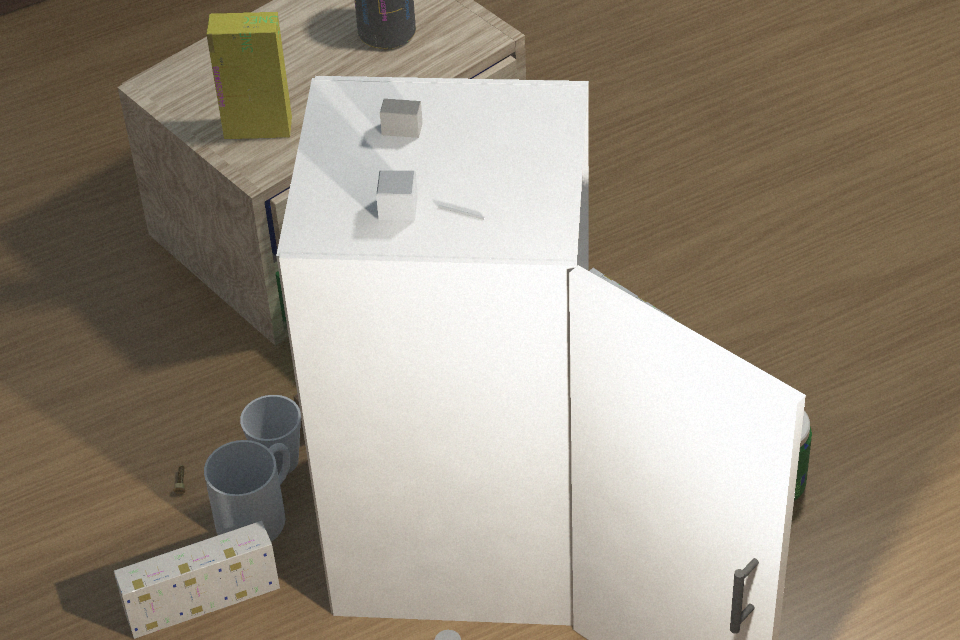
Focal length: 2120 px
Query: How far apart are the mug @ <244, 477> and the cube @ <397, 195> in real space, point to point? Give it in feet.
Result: 2.3 feet
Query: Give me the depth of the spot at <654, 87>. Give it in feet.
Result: 10.8 feet
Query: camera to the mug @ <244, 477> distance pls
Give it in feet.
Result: 9.0 feet
